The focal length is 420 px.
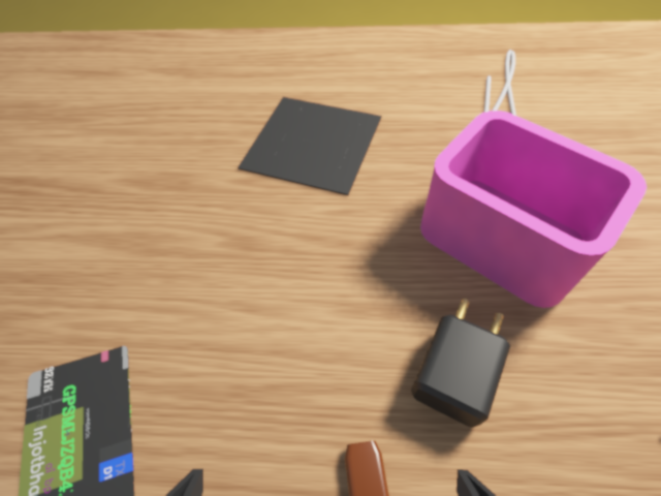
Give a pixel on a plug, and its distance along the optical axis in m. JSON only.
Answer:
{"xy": [462, 368], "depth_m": 0.201}

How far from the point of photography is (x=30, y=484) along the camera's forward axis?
20.3 cm

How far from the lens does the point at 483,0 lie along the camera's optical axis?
168.3cm

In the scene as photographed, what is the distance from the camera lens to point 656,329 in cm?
23.4

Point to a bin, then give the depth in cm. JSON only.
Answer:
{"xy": [536, 187], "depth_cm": 26.7}

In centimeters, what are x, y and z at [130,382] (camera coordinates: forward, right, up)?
(23.0, -11.0, -7.4)

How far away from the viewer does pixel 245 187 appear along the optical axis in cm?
30.6

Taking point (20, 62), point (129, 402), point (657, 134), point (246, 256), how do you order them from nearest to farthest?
point (129, 402)
point (246, 256)
point (657, 134)
point (20, 62)

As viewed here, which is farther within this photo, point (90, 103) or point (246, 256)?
point (90, 103)

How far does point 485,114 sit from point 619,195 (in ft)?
0.28

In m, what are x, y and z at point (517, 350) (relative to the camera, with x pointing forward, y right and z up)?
(0.231, 0.103, -0.057)

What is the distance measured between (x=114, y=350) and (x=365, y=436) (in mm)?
149

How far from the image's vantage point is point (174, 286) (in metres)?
0.26

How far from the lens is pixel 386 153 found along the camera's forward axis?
1.047 feet

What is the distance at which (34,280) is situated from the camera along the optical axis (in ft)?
0.88

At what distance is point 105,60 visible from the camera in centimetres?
40.4

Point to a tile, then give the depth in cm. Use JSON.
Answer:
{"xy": [312, 145], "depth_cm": 32.4}

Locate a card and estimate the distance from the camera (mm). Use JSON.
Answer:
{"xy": [80, 429], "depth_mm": 217}

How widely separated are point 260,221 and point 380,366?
0.13 m

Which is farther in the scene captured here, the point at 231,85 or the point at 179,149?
the point at 231,85

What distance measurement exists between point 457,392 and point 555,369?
0.07m
